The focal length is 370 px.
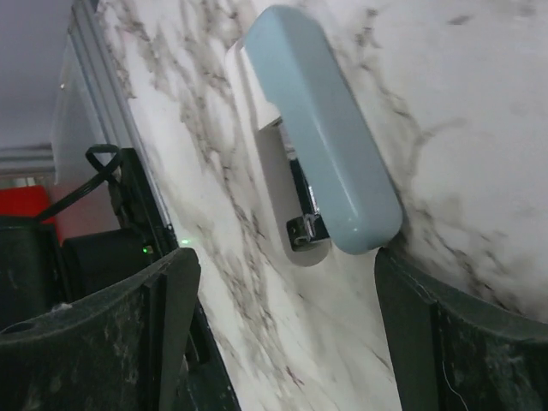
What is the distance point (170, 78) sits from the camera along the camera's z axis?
271 millimetres

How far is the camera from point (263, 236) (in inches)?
8.34

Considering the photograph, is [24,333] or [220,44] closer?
[24,333]

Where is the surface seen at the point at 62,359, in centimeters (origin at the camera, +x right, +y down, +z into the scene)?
(-3.7, 2.7, 6.6)

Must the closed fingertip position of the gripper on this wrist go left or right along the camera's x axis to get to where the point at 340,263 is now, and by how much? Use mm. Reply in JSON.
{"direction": "right", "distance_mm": 26}

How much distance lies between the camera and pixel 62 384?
6.7 centimetres

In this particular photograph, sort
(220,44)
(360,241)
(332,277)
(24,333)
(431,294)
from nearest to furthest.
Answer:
(24,333), (431,294), (360,241), (332,277), (220,44)

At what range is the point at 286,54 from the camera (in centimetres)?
14.5

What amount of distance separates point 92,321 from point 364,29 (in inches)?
5.29

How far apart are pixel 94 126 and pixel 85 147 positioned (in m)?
0.057

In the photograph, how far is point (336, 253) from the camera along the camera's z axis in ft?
0.559

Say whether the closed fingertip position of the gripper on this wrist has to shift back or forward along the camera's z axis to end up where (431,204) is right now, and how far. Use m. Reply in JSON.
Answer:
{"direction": "back", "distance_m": 0.018}

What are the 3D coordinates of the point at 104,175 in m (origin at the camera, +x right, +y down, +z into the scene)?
(-0.133, -0.024, 0.300)

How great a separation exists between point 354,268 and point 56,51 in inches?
18.03

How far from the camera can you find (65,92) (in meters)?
0.490

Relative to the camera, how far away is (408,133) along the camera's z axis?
135 millimetres

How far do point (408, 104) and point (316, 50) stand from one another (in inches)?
1.75

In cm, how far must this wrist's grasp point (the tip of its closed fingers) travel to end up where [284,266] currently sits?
5.4

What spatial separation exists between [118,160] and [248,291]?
6.95 inches

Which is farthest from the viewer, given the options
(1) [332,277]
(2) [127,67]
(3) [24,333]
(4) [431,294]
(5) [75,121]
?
(5) [75,121]

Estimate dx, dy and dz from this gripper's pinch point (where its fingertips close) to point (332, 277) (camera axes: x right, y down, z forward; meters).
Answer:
(0.023, 0.015, 0.026)

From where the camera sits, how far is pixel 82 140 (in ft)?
1.509

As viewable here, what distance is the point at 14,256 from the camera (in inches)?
9.50

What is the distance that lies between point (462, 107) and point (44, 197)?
68.0cm

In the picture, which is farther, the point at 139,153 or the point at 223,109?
the point at 139,153

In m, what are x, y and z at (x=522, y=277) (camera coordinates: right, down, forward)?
(0.078, 0.023, 0.111)

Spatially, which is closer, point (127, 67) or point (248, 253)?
point (248, 253)
